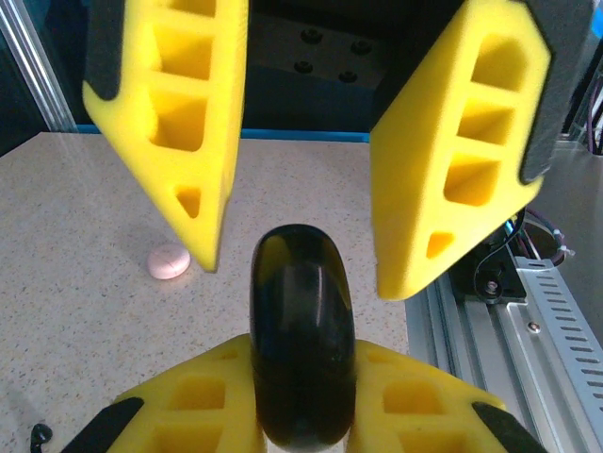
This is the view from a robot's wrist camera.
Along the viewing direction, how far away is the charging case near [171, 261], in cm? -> Around 40.5 cm.
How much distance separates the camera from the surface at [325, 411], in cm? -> Around 6.2 cm.
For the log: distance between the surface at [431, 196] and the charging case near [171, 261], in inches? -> That's roughly 14.8 in.
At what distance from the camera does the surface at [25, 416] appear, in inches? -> Depth: 11.7 in.
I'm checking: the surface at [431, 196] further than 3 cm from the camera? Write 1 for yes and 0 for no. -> 1
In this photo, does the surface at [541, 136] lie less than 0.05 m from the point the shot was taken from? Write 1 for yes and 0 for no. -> 0
